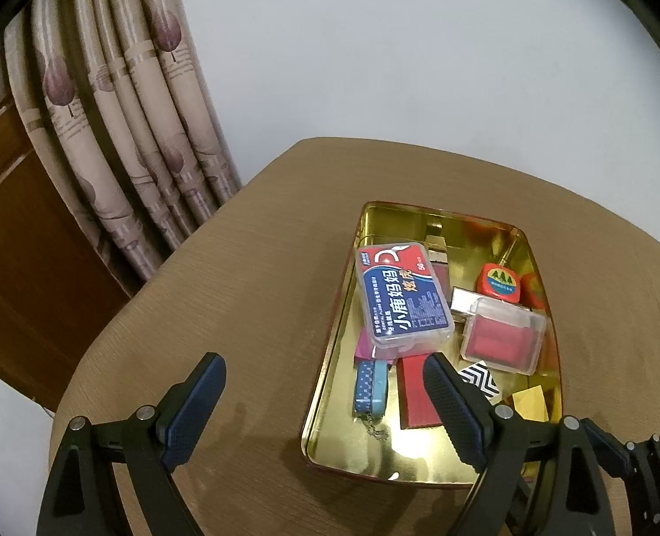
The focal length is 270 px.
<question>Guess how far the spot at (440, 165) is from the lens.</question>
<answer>17.1 in</answer>
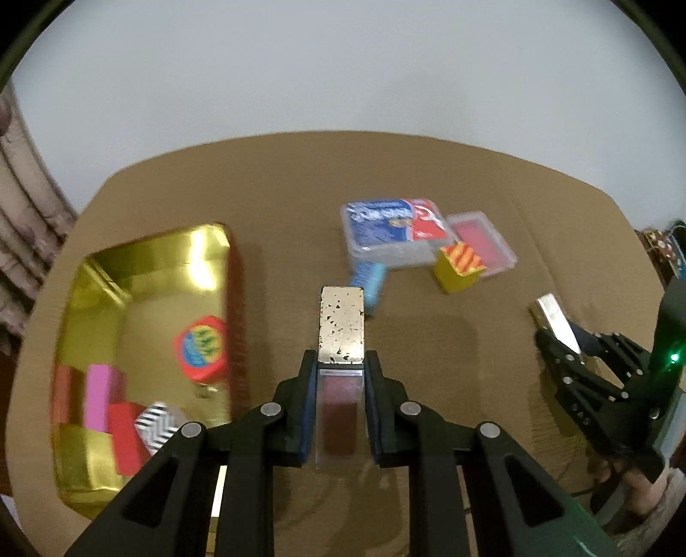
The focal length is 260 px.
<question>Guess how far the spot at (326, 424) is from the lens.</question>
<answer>3.8 in</answer>
